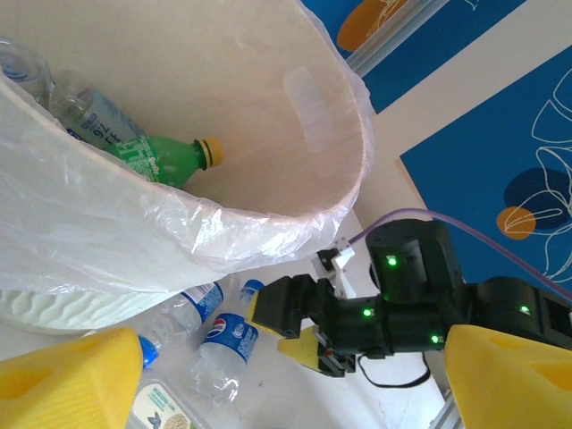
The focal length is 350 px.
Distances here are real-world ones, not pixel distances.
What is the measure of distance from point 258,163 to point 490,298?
0.239 meters

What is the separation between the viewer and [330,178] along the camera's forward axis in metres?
0.246

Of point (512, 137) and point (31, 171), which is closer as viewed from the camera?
point (31, 171)

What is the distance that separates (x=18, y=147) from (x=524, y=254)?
74.3 cm

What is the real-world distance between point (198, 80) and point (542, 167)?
23.36 inches

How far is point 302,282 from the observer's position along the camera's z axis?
0.362 m

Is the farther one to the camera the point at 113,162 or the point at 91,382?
the point at 113,162

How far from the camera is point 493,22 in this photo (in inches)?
25.02

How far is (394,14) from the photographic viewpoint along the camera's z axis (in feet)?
2.354

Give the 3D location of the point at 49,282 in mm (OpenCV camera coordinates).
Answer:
(-111, 32, 163)

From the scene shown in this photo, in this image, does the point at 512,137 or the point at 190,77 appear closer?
the point at 190,77

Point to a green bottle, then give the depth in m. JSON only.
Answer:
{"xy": [156, 160], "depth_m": 0.315}

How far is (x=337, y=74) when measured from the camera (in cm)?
28.9

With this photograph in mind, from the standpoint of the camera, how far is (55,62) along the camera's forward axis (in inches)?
12.13

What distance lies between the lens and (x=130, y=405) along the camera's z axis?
9.0 centimetres

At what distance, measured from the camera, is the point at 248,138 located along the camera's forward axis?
1.167ft

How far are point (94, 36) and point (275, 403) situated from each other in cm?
45.1

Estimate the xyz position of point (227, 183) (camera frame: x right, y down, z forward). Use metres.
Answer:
(-0.064, -0.033, 0.379)
